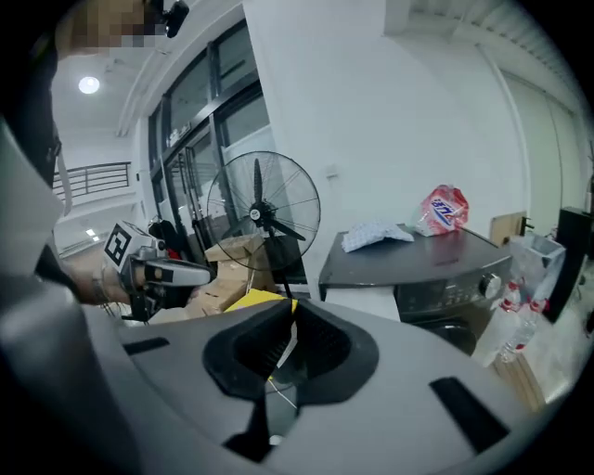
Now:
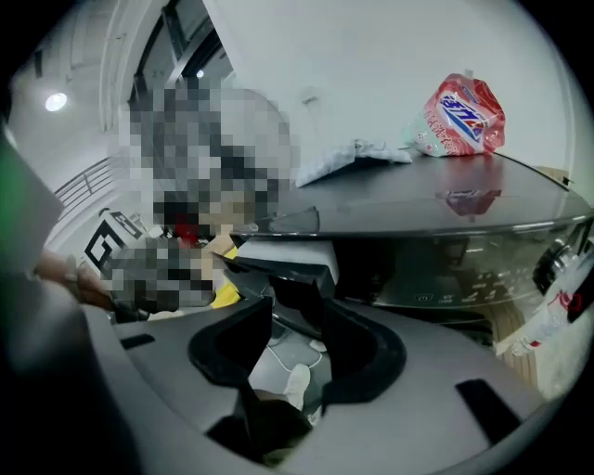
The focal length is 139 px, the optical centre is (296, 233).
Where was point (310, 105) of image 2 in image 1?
[332, 180]
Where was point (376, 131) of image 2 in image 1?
[379, 205]
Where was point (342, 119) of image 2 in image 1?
[355, 194]
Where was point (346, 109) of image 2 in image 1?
[359, 188]
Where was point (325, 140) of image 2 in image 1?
[340, 208]
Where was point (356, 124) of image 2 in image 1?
[365, 199]
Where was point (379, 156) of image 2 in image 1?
[396, 237]
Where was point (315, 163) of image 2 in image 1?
[359, 238]
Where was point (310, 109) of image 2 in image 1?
[332, 182]
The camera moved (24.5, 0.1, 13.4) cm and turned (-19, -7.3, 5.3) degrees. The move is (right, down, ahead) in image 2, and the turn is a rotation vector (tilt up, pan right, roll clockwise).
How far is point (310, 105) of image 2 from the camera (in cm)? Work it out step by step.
Same point in image 1: (332, 180)
Lens distortion: too large to triangulate
Depth by eye ≈ 60.0 cm
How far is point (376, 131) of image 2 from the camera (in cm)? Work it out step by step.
Same point in image 1: (379, 205)
Lens distortion: too large to triangulate
Depth by eye ≈ 55.6 cm
